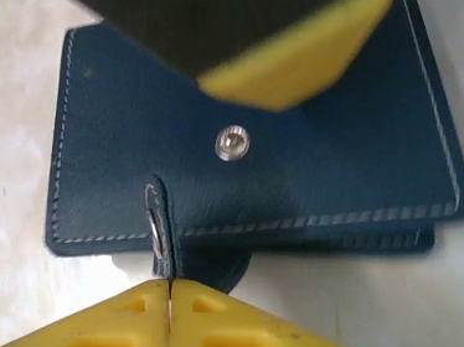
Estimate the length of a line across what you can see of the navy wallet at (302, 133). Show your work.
True size: about 10.6 cm
Edges: (51, 174), (450, 110)
Size in the image = sqrt((450 - 51)^2 + (174 - 110)^2) = 404 px
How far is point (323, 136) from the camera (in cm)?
12.1
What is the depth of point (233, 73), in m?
0.082
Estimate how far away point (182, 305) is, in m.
0.080
